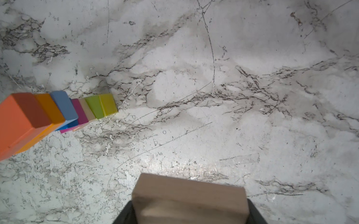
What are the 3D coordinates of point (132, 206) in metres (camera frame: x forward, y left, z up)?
(0.085, 0.025, -0.046)

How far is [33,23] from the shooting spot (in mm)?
272

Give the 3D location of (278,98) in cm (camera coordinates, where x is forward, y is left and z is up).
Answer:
(21.0, -13.5, 1.7)

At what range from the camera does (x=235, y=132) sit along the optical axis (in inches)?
9.04

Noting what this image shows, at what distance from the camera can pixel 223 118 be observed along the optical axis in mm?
231

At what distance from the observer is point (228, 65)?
218mm

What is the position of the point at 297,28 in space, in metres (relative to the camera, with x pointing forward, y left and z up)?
(0.193, -0.147, 0.098)

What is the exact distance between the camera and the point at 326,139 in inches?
8.05

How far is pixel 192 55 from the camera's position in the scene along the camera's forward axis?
0.226 metres

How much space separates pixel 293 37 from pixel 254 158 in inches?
6.29

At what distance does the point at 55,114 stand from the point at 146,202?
12.5cm

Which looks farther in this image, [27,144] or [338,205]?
[338,205]

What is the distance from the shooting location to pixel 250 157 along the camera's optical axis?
0.756ft

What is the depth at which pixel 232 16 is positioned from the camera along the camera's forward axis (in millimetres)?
207

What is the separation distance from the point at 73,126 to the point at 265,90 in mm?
239

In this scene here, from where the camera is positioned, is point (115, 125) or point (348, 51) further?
point (115, 125)

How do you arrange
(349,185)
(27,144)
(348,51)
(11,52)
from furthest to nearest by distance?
(11,52) → (349,185) → (348,51) → (27,144)

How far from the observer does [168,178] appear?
8.8 centimetres

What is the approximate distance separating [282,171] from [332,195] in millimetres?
77

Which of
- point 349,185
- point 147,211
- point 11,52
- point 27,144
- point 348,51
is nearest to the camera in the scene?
point 147,211

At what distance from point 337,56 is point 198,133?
7.87 inches

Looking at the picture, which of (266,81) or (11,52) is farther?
(11,52)

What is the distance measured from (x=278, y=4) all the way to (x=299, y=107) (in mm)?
125
